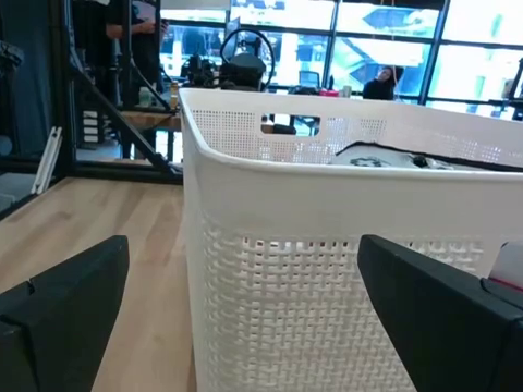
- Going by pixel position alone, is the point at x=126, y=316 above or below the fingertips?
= below
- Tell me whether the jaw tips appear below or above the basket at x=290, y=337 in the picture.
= above
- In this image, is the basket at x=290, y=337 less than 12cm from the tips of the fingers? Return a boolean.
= true
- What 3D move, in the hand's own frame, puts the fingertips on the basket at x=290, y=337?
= right: 1.8cm, down: 4.6cm, forward: 1.6cm
